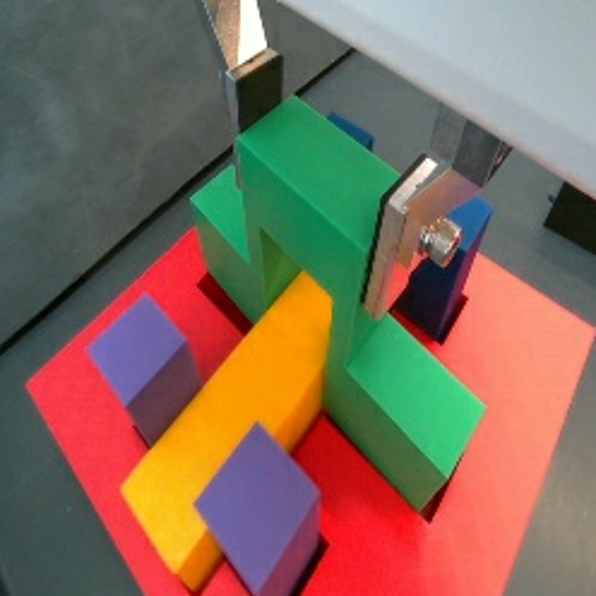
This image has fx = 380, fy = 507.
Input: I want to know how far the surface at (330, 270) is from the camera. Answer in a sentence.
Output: The surface at (330, 270) has a depth from the camera of 0.14 m.
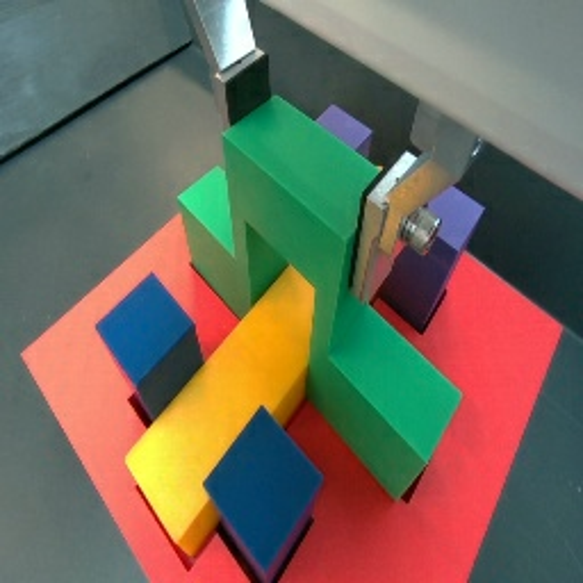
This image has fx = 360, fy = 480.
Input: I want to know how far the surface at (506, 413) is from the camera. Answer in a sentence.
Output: The surface at (506, 413) has a depth from the camera of 0.19 m.
